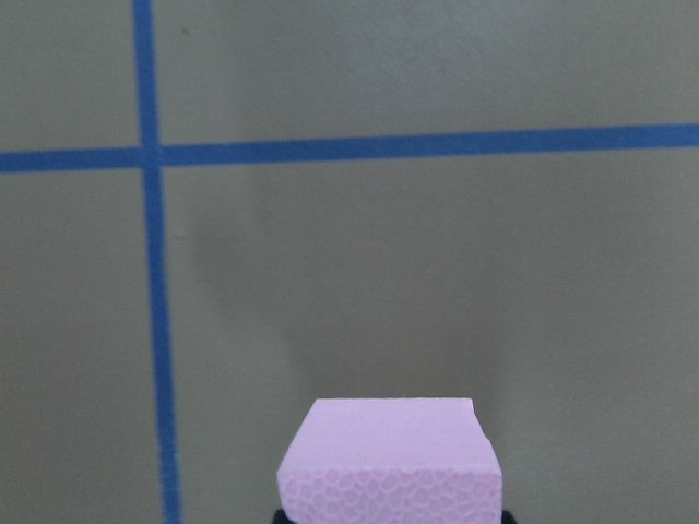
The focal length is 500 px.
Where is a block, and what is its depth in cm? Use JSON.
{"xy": [367, 461], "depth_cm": 13.6}
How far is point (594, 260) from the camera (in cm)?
23.0
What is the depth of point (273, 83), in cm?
23.9
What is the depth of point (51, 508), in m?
0.26
